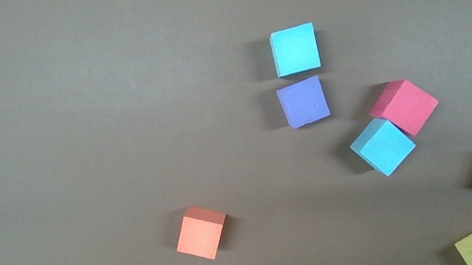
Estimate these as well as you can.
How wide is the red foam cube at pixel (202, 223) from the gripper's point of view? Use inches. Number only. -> 2.4
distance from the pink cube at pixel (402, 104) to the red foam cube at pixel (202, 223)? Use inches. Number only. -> 13.5
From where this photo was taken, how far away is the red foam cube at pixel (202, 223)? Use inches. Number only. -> 22.3
